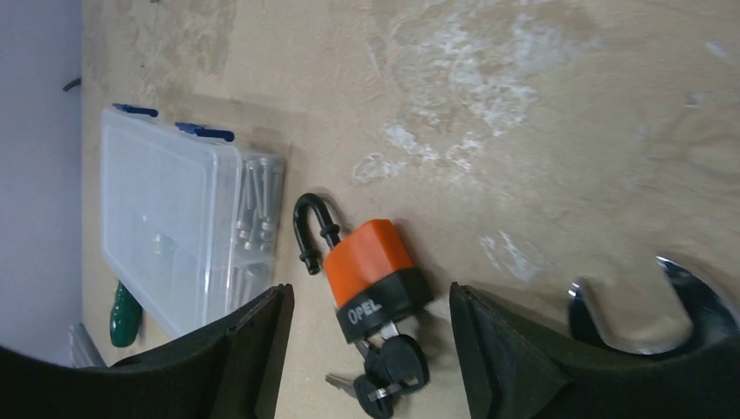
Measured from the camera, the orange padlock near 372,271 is 16 cm away.
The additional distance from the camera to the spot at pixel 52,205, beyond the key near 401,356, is 39 cm.
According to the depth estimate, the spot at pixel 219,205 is 20 cm from the camera.
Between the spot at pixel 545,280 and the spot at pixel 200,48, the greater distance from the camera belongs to the spot at pixel 200,48.
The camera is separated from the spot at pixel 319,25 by 20 cm.
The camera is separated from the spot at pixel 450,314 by 15 cm.
